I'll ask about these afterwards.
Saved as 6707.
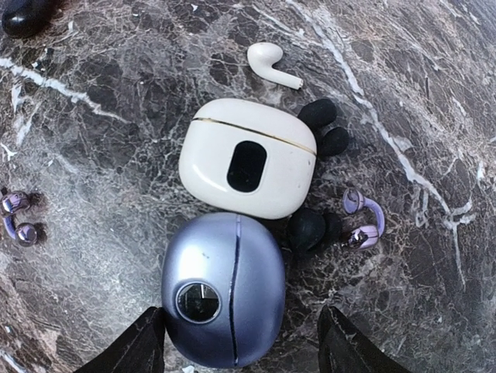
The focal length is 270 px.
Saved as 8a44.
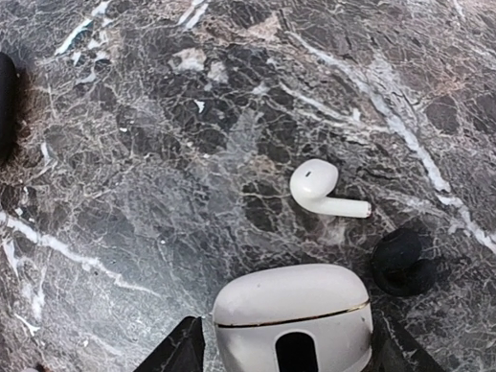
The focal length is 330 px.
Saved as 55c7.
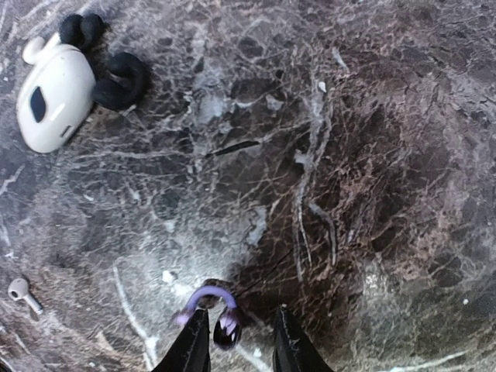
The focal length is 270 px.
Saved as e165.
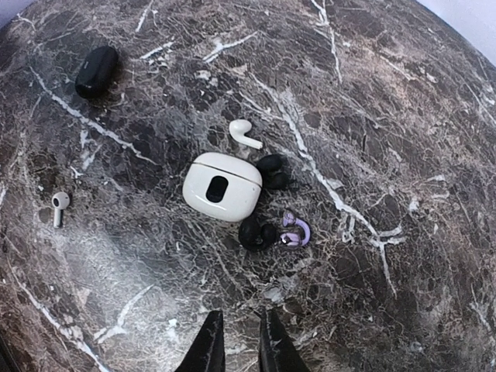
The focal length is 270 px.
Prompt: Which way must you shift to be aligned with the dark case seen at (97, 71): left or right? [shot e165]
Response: left

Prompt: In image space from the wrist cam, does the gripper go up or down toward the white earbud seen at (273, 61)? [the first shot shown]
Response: up

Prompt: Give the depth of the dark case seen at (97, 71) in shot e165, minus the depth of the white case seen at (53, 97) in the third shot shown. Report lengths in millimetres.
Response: 128

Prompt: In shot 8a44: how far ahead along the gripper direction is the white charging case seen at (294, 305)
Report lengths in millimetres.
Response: 6

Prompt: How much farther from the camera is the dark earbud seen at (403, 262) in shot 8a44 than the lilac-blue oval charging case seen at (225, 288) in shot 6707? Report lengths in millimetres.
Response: 23

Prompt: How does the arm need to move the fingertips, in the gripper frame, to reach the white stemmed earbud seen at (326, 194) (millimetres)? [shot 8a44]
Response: right: 13, then up: 30, then forward: 36

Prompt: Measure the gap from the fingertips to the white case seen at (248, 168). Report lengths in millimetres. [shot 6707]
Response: 59

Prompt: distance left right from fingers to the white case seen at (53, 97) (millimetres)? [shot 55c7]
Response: left: 84

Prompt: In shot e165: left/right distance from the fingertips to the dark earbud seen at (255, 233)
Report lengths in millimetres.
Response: right: 10

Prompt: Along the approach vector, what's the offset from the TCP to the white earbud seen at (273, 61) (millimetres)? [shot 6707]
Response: 69

